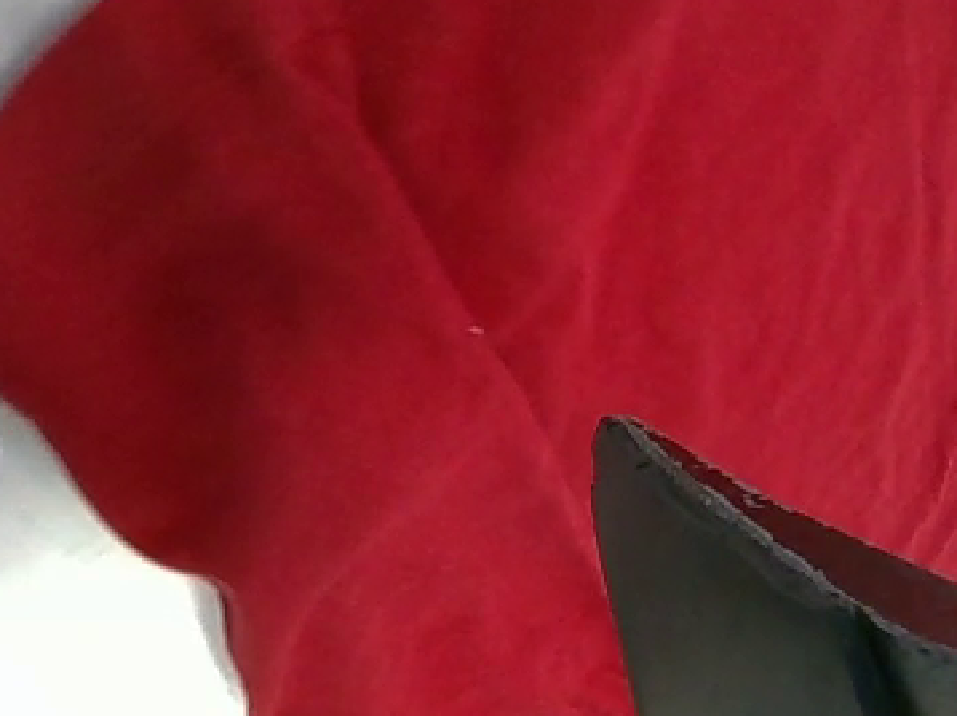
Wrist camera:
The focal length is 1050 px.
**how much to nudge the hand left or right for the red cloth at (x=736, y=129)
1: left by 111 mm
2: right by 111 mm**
2

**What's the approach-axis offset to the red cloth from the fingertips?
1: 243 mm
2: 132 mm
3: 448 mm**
2

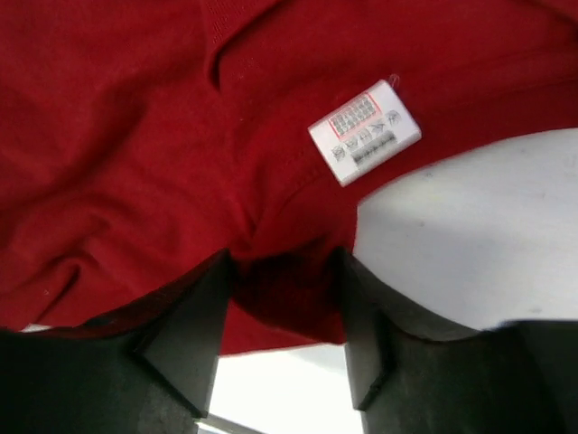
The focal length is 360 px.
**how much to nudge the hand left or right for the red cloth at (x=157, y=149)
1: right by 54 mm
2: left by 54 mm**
2

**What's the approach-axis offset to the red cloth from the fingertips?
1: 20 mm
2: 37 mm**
2

